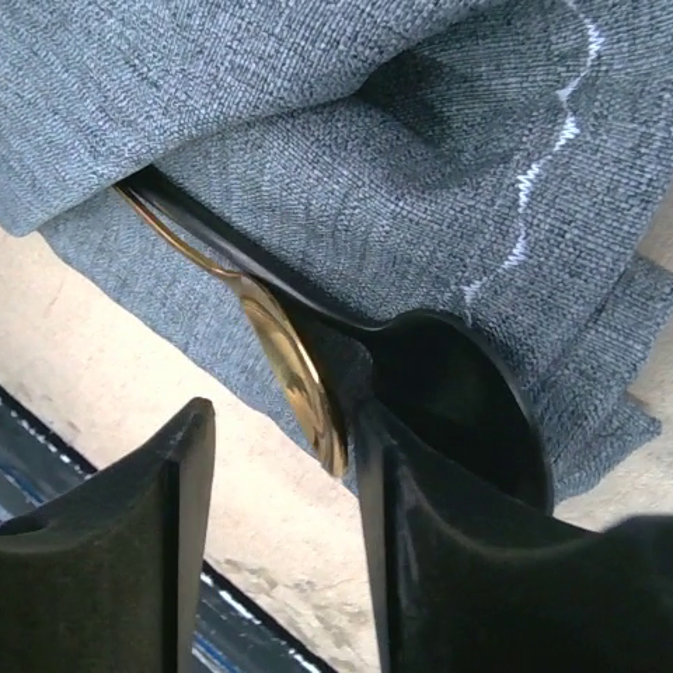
fingertips to the cloth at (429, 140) = 7 cm
TCP lateral offset to the black spoon = right: 3 cm
sensor-to-black spoon distance = 12 cm
